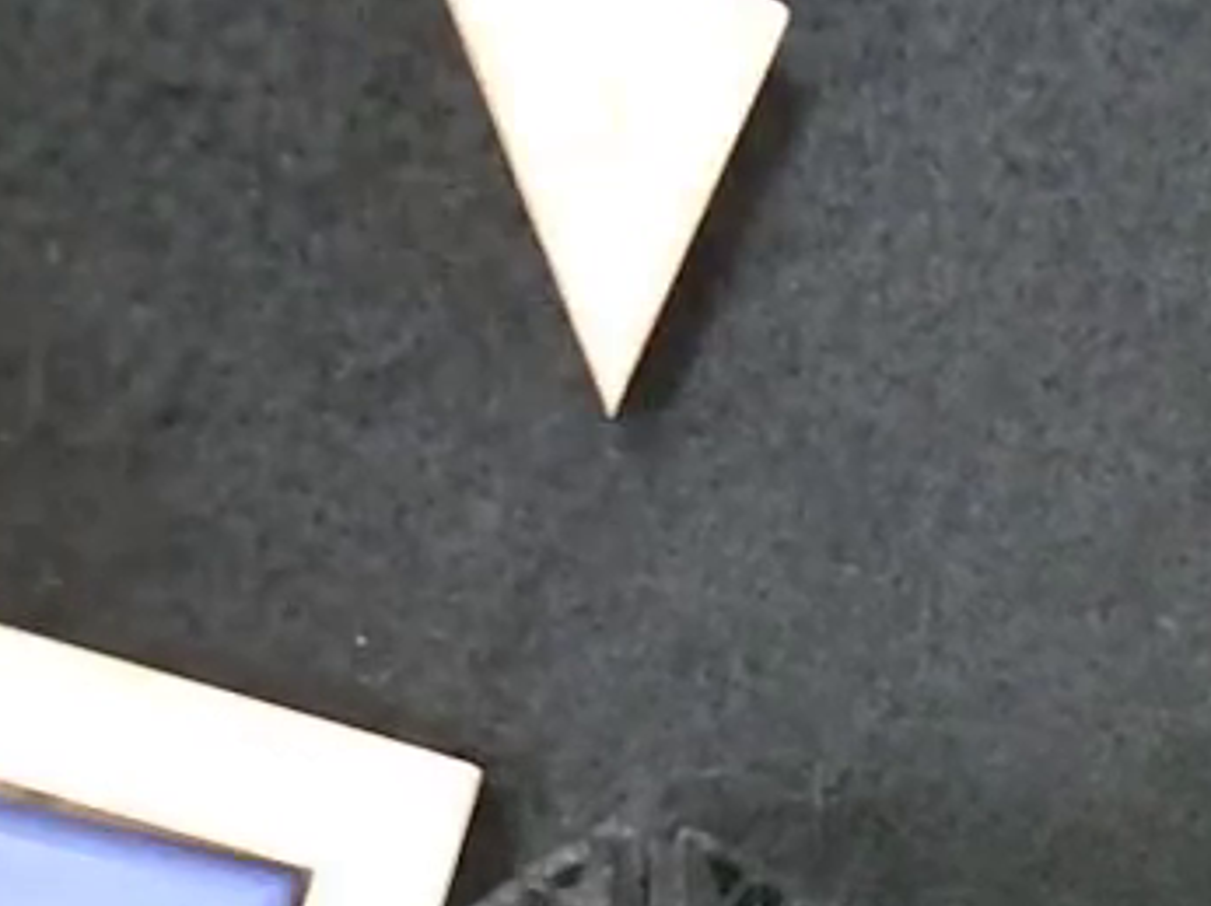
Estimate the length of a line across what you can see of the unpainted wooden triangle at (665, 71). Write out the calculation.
True size: about 2.6 cm
Edge pixels: (498, 136), (785, 25)
Size in pixels = sqrt((785 - 498)^2 + (136 - 25)^2) = 308 px
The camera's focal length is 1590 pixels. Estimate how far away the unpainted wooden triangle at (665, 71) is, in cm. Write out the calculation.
Depth = focal length * true size / size in pixels = 1590 * 2.6 / 308 = 13.4 cm
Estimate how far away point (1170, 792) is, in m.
0.141
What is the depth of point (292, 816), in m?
0.129
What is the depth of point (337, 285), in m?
0.133
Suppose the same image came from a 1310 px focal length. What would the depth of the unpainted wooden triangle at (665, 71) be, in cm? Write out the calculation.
Depth = focal length * true size / size in pixels = 1310 * 2.6 / 308 = 11.1 cm
